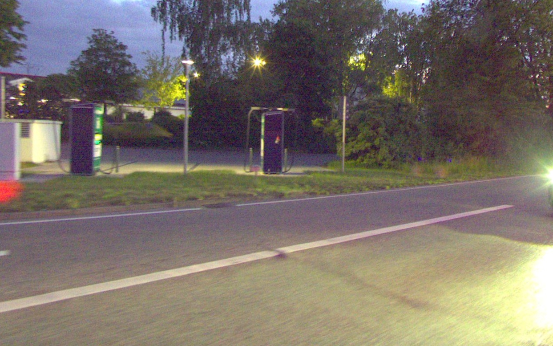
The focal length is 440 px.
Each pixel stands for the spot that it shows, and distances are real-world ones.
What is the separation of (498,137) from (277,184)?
58.6 feet

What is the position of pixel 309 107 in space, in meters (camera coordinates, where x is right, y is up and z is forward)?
(2.75, 5.25, 36.37)

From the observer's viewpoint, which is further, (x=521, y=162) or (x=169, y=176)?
(x=521, y=162)

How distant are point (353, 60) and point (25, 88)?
29.9 m

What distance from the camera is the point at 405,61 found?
5853 centimetres

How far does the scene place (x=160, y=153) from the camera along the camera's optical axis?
92.8ft

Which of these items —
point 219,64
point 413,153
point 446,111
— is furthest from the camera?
point 219,64

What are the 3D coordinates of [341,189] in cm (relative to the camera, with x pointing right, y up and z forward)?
(187, -45, 1254)

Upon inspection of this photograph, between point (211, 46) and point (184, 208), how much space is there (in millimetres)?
23216

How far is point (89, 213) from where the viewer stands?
866 centimetres

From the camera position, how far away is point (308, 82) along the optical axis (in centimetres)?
3825

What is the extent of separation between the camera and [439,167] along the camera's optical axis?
20.0 m

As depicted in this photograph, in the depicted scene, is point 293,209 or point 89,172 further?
point 89,172

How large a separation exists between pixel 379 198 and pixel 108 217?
20.9 ft

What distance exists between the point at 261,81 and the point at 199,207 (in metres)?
25.1

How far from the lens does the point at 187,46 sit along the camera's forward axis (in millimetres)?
33795

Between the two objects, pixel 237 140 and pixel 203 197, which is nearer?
pixel 203 197

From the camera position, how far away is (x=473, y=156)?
2400cm

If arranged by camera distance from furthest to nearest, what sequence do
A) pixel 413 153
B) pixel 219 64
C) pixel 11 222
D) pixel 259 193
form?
pixel 219 64 → pixel 413 153 → pixel 259 193 → pixel 11 222

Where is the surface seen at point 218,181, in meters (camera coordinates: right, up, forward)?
(-1.73, -0.25, 13.39)

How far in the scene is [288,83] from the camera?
36.6 meters

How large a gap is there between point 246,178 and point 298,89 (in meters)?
24.6

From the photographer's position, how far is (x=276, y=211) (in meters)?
9.16
